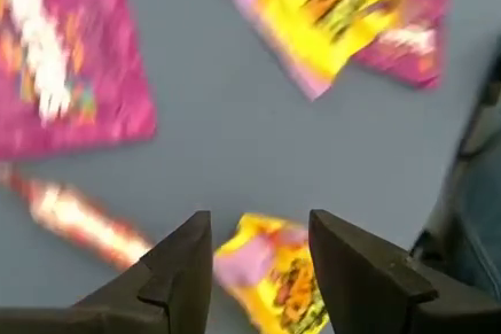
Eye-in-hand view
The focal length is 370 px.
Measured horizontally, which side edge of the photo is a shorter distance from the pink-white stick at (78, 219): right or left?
left
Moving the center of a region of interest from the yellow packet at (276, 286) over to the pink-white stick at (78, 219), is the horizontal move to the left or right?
left
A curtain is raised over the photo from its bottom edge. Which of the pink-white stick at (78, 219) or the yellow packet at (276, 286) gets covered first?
the yellow packet
